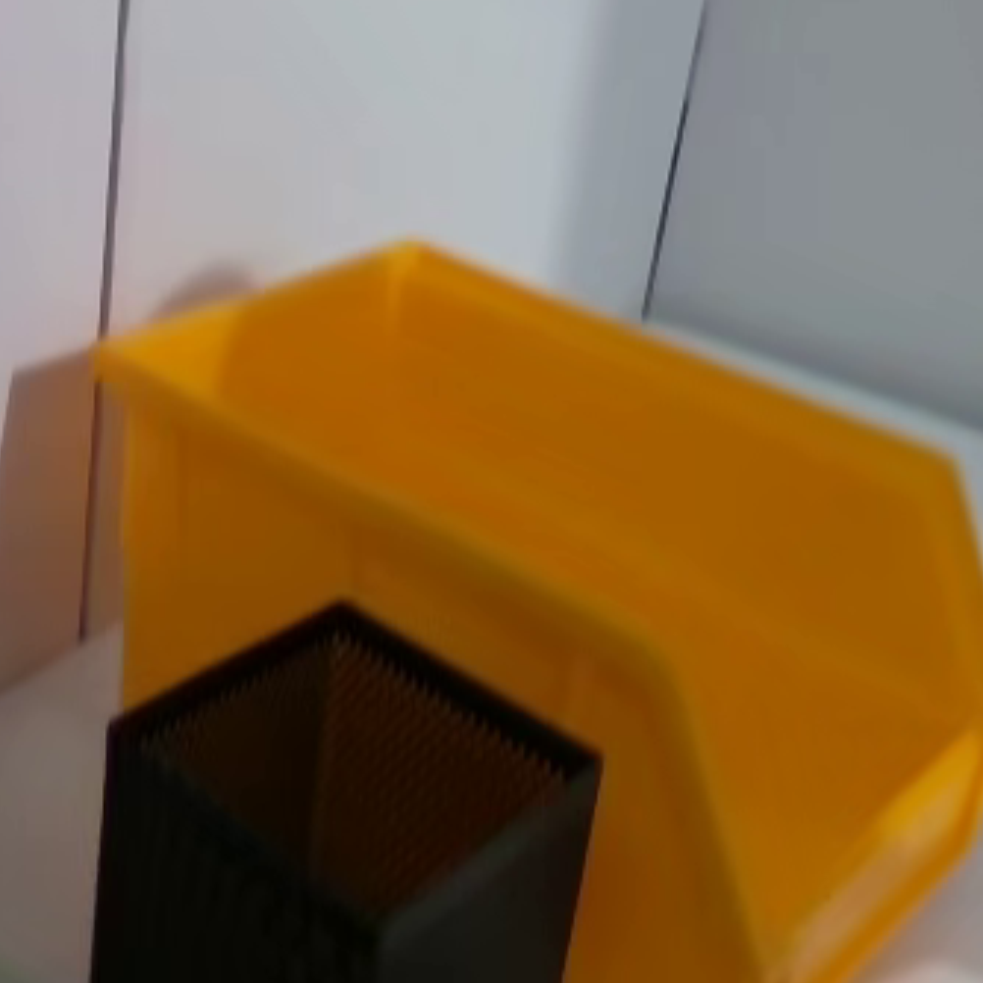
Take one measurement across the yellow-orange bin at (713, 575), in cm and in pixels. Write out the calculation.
Real size ≈ 24.5 cm
Opposite edges: (125, 463), (982, 817)
Size in pixels = √((982 - 125)² + (817 - 463)²) = 927 px
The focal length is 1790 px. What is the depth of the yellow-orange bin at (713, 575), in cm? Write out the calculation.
Distance = focal length · real size / size in pixels = 1790 · 24.5 / 927 = 47.3 cm
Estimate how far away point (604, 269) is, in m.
0.819
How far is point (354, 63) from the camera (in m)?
0.609
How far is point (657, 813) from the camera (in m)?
0.396
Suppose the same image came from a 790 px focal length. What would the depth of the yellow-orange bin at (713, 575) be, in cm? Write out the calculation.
Distance = focal length · real size / size in pixels = 790 · 24.5 / 927 = 20.9 cm
